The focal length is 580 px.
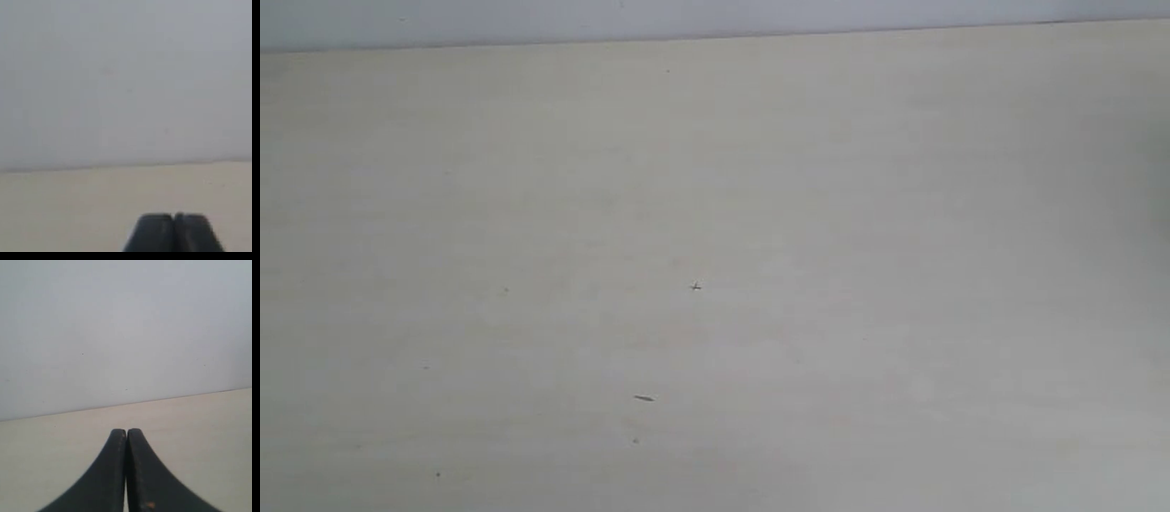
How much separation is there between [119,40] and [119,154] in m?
0.148

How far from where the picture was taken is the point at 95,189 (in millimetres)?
671

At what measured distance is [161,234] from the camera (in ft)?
0.343

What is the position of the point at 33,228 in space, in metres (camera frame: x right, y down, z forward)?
(-0.089, 0.100, 0.589)

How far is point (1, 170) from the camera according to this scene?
0.705 metres

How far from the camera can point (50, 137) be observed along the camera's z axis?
0.701 meters

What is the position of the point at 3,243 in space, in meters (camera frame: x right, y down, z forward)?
(-0.114, 0.109, 0.566)

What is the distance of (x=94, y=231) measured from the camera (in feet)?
1.924

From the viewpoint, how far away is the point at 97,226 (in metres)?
0.594

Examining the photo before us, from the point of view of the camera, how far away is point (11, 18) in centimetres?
63.2

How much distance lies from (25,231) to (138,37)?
0.814 ft

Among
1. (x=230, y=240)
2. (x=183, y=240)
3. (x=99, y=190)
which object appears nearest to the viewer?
(x=183, y=240)

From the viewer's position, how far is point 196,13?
2.216 ft

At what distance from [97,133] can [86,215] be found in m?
0.129

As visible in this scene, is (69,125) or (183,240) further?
(69,125)

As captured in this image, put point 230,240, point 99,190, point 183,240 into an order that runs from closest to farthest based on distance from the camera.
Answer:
point 183,240 → point 230,240 → point 99,190

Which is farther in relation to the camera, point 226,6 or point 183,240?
point 226,6

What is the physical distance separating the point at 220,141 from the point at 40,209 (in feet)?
0.845

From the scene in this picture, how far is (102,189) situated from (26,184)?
0.086 meters

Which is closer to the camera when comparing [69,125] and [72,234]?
[72,234]

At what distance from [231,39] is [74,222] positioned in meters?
0.287

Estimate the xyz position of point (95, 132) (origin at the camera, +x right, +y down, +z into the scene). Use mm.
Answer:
(-36, 8, 711)

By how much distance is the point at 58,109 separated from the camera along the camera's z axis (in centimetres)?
68.8
